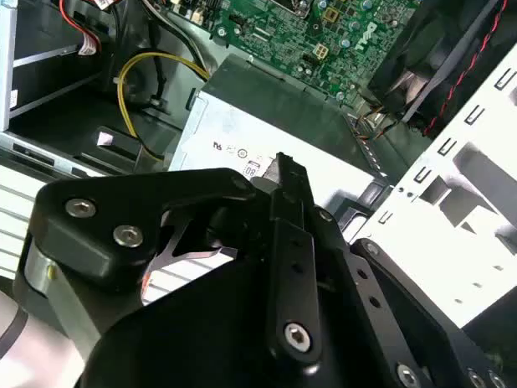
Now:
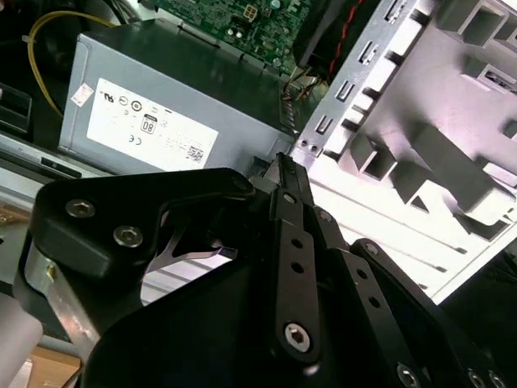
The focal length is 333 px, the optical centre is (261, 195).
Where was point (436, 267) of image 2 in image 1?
[473, 283]
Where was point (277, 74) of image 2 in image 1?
[337, 105]
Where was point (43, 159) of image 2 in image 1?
hidden
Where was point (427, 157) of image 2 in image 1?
[479, 185]
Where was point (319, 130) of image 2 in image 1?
[416, 179]
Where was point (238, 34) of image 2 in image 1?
[308, 71]
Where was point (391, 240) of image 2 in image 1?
[432, 259]
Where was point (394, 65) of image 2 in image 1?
hidden
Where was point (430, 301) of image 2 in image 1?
on the gripper
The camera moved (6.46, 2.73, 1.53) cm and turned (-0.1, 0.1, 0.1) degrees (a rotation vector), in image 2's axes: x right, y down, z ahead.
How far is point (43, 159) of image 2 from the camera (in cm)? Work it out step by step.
In image 1: hidden, so can't triangulate
Depth: about 21.7 cm
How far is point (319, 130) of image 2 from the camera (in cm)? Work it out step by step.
In image 1: (416, 179)
Lens distortion: small
Without the rotation = (416, 179) rotated by (0.1, -0.1, -0.1) degrees = (415, 178)
Shift in x = 415 - 319 = 96 px
Pixels from centre = 415 - 261 = 154 px
Depth = (focal length * move right - pixels from centre * move ahead) / shift = (333 * 6.46 - 154 * 1.53) / 96 = (2151.18 - 235.62) / 96 = 1915.56 / 96 = 20.0 cm
